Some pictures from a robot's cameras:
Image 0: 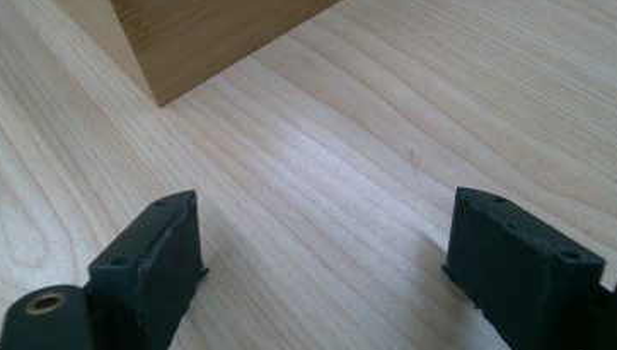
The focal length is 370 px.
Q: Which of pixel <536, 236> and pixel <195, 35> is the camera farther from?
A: Pixel <195, 35> is deeper.
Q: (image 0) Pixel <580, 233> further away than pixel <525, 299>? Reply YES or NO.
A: YES.
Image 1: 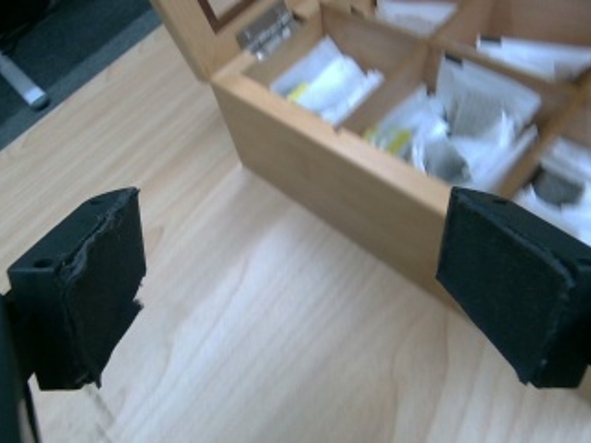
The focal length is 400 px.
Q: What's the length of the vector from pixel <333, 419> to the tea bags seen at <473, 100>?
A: Roughly 16.5 centimeters.
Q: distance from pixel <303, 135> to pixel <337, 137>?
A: About 1.6 centimeters, straight-line.
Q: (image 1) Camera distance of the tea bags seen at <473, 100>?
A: 19.8 centimeters.
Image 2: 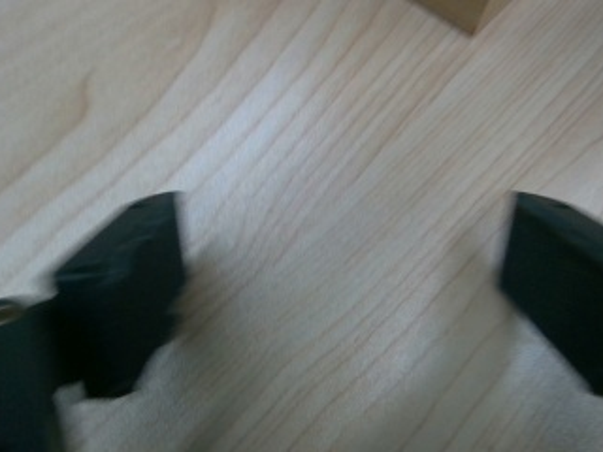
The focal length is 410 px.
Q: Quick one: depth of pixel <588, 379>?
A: About 6.3 centimeters from the camera.
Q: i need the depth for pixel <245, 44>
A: That's 13.0 centimeters.
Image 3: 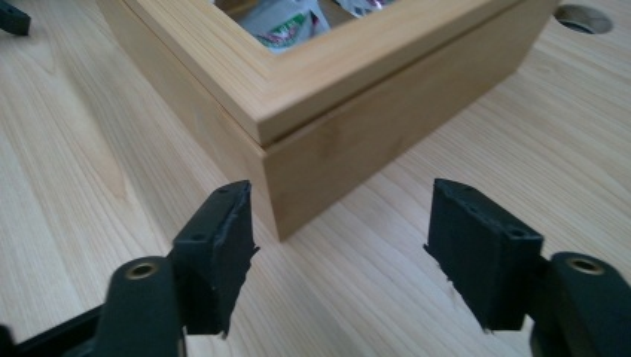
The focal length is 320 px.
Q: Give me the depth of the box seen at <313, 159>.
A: Roughly 13.4 centimeters.
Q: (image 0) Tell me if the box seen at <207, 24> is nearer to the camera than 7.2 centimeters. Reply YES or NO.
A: NO.
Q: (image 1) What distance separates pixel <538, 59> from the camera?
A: I'd estimate 20.0 centimeters.
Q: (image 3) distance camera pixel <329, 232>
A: Close to 17.4 centimeters.
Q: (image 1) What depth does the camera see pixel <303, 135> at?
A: That's 18.3 centimeters.
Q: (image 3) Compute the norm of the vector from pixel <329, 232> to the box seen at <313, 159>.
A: About 5.5 centimeters.
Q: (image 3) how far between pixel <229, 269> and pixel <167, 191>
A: I'd say 13.1 centimeters.
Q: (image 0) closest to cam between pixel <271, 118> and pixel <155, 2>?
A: Pixel <155, 2> sits closer.
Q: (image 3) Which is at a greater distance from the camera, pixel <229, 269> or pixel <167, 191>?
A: Pixel <167, 191> is more distant.
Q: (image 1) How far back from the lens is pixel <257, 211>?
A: I'd say 25.3 centimeters.
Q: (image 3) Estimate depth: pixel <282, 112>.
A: It's about 10.1 centimeters away.
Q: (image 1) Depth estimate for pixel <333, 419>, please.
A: Depth: 18.8 centimeters.
